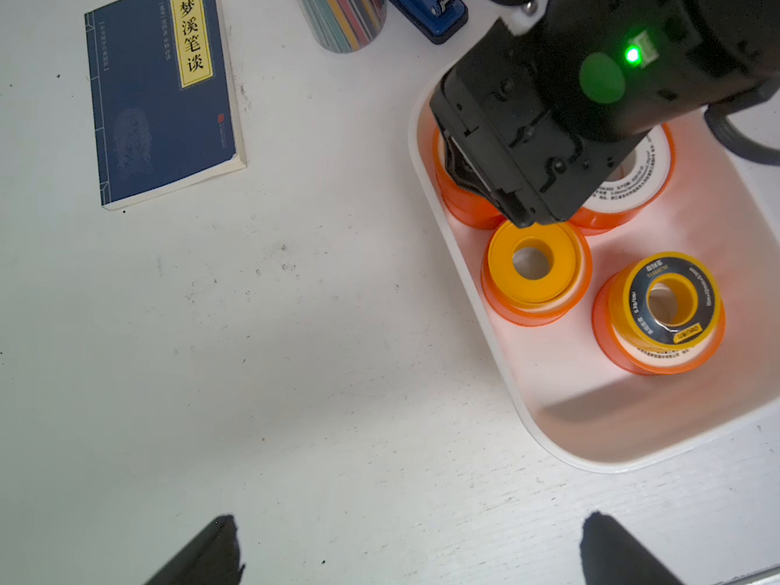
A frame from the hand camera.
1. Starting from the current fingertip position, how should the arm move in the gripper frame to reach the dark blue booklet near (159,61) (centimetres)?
left by 23.3 cm / up by 11.9 cm / forward by 34.1 cm
